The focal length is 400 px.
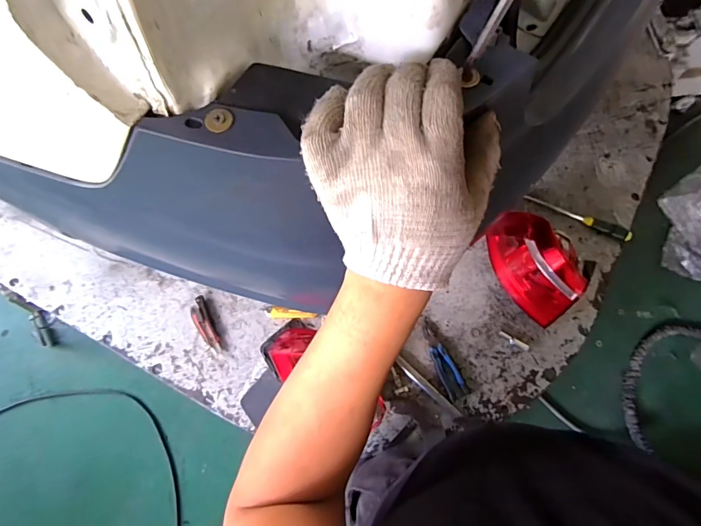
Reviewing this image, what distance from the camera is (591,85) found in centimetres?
49.8

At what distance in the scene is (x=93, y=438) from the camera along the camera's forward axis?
144.7 centimetres

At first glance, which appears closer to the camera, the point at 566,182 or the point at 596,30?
the point at 596,30

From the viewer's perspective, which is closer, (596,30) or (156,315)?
(596,30)

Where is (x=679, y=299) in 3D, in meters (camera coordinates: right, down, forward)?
(1.244, 0.137, 1.483)

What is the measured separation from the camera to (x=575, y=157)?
3.800ft

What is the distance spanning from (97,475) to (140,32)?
1.63m

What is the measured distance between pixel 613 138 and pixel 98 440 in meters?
1.96

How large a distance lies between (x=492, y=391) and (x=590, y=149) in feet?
2.51

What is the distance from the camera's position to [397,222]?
25.4 cm

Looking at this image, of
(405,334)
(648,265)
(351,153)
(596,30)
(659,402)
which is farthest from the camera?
(648,265)

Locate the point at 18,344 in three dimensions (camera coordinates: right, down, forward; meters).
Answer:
(-1.198, 0.297, 1.488)

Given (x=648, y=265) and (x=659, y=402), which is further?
(x=648, y=265)

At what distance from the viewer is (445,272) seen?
10.91 inches

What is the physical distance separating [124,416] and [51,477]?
274mm

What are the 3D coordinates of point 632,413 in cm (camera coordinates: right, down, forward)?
(98.6, 52.5, 136.9)

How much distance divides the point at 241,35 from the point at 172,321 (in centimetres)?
88.4

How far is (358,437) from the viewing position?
1.080 feet

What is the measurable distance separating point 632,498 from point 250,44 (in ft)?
1.33

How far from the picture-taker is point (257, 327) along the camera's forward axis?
1022mm

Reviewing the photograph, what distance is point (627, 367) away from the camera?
142.9 centimetres

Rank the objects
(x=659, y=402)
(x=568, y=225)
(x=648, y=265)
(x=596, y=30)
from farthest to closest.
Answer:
(x=648, y=265) → (x=659, y=402) → (x=568, y=225) → (x=596, y=30)

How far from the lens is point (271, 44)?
0.32 metres
